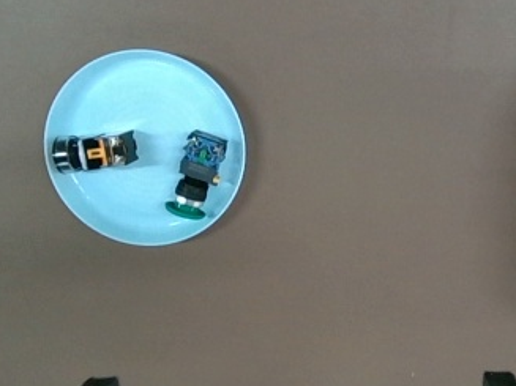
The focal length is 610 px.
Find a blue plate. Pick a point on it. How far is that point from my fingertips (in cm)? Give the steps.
Where the fingertips would meet: pixel (306, 385), depth ≈ 16.4 cm
Blue plate: pixel (155, 93), depth ≈ 57.2 cm
Ahead = object depth - fingertip depth = 57.2 - 16.4 = 40.8 cm
Right of the fingertips ≈ -16.7 cm
Down from the fingertips ≈ -12.0 cm
Distance = sqrt(ahead^2 + right^2 + down^2) = sqrt(40.8^2 + (-16.7)^2 + (-12.0)^2) = 45.7 cm
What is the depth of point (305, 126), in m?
0.58
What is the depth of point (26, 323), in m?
0.61
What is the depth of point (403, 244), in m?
0.61
